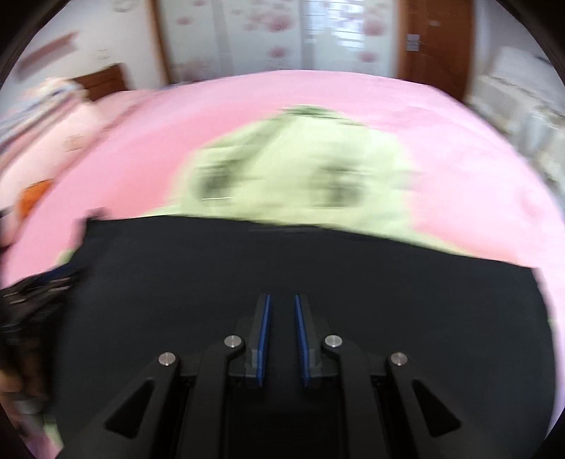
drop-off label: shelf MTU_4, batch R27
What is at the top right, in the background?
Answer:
A brown door
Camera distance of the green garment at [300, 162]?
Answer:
Approx. 21 centimetres
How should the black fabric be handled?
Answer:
Grip its edge gently, without snagging
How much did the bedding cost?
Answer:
I can't tell the bedding's price from a photo.
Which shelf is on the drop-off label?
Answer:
The label gives shelf MTU_4.
